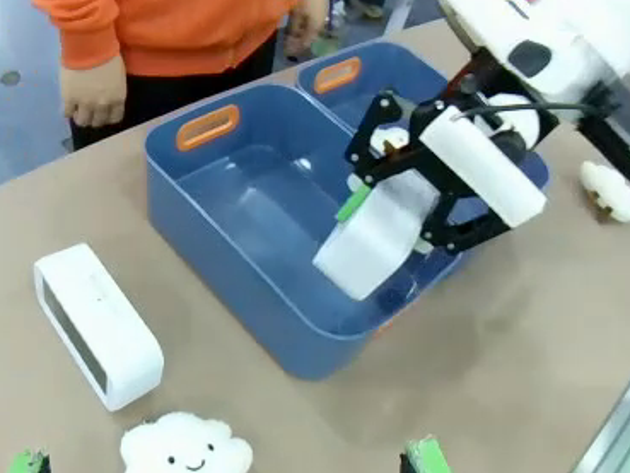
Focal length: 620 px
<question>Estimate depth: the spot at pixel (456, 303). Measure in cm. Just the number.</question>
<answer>65.6</answer>
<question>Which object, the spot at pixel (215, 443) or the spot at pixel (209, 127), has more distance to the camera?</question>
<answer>spot at pixel (209, 127)</answer>
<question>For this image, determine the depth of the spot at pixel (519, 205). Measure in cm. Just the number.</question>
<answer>32.4</answer>
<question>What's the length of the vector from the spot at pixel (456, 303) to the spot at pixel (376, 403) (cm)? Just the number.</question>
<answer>16.2</answer>
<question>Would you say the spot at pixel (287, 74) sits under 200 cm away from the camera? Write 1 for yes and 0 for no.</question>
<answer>1</answer>
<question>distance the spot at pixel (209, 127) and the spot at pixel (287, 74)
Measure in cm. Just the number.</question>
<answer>15.5</answer>
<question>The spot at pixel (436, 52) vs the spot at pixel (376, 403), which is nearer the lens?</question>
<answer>spot at pixel (376, 403)</answer>
